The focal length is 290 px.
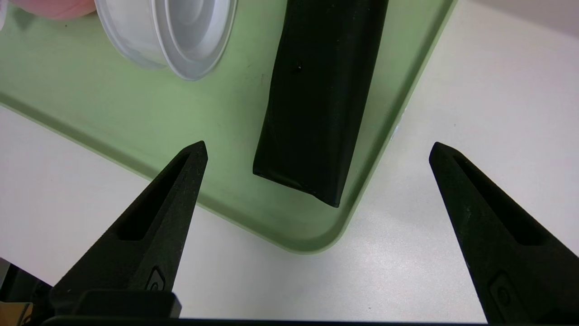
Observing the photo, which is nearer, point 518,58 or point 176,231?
point 176,231

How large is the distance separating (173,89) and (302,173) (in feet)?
0.442

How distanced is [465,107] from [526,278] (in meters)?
0.181

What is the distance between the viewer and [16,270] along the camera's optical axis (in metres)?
0.407

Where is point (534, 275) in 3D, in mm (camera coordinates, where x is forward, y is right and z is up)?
(64, 53, -24)

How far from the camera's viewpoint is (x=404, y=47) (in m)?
0.219

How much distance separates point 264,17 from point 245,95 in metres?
0.062

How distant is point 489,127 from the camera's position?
21.5cm

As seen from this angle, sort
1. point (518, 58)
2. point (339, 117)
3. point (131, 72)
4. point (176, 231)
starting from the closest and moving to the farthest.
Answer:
point (176, 231), point (339, 117), point (518, 58), point (131, 72)

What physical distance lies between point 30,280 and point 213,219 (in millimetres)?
364

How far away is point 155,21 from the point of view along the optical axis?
14.8cm

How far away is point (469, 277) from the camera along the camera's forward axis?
222 mm

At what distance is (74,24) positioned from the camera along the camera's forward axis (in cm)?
25.4

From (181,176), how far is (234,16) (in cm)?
18.4

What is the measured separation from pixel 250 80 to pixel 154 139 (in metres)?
0.097

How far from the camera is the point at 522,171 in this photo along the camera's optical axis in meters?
0.213

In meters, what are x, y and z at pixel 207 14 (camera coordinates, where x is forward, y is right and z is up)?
(0.206, -0.060, 0.106)

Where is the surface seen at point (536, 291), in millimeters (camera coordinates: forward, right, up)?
(64, 53, -28)

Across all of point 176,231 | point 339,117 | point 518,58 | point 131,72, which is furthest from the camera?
point 131,72

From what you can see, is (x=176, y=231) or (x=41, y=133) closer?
(x=176, y=231)

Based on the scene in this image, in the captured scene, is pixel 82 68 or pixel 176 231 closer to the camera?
pixel 176 231

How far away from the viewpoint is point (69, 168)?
10.39 inches

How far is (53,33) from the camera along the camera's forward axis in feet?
0.842
